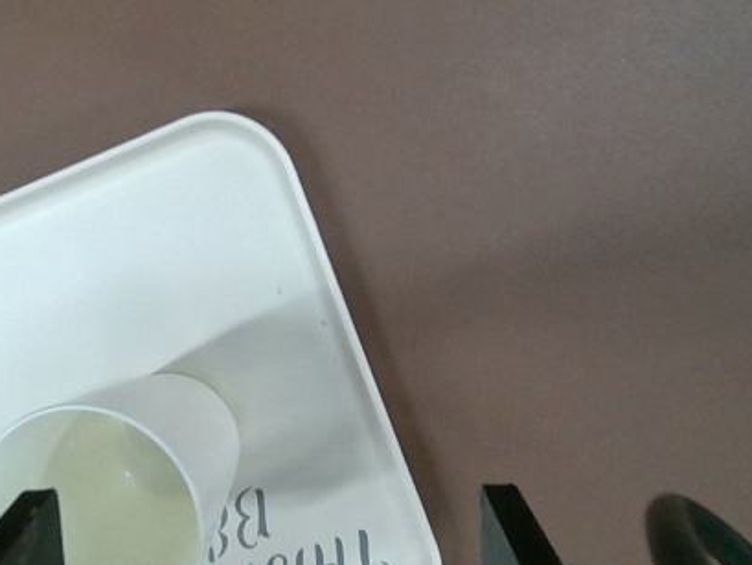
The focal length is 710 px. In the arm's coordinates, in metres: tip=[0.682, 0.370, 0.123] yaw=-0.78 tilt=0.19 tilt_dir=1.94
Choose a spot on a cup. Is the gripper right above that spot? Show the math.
Cup: at (138, 457)
Spot straight below the gripper: (338, 377)
Offset right in the image ≈ -0.084 m
Offset up in the image ≈ -0.036 m
Image right, in the arm's axes = (cos(yaw), sin(yaw)) = (cos(-0.78), sin(-0.78)) = (0.711, -0.703)
Image up, in the arm's axes = (-sin(yaw), cos(yaw)) = (0.703, 0.711)
Move = offset right × image right + offset up × image up = -0.084 × (0.711, -0.703) + (-0.036) × (0.703, 0.711) = (-0.085, 0.033) m
New position = tip + move = (0.682, 0.370) + (-0.085, 0.033) = (0.597, 0.403) m
Length of the move = √((-0.085)² + 0.033²) = 0.091 m
Lined up (within 0.02 m)? 0.091 ≥ 0.02, so no
